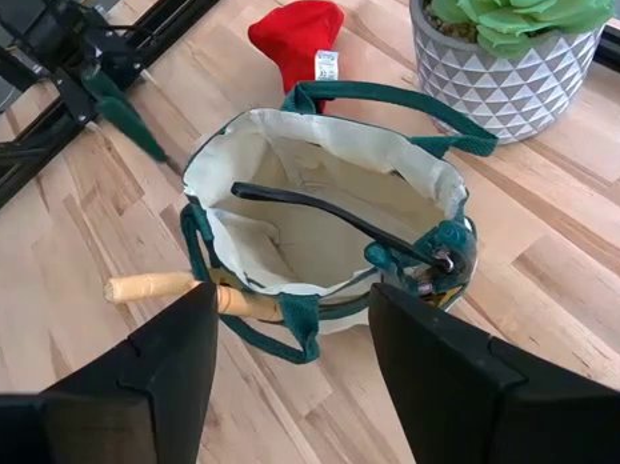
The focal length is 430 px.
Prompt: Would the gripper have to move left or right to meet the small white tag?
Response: right

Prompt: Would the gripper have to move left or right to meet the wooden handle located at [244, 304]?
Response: left

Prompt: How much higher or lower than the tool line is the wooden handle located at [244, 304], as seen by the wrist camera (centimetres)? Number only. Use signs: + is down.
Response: +7.9

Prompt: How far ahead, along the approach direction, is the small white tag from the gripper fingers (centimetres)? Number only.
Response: 35.4

